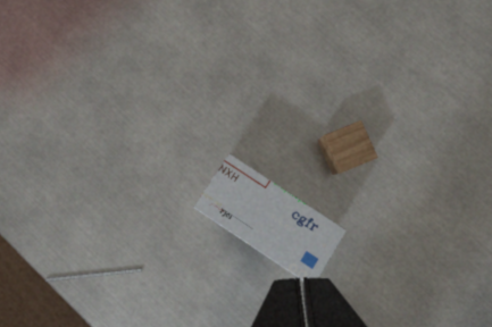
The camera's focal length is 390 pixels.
How much does the wrist need to advance for the fingertips to be even with the box near <269, 218>? Answer in centimetres. Number only.
16.6

Tell me which way, left or right, the TCP should go for the driver bit near <93, 274>.
left

Is the cube near <347, 148> positioned less than 10 cm from the arm's fingertips? Yes or no?
No

How much does the wrist need to advance for the fingertips to be even with the driver bit near <93, 274>? Answer in centimetres. Number only.
17.6

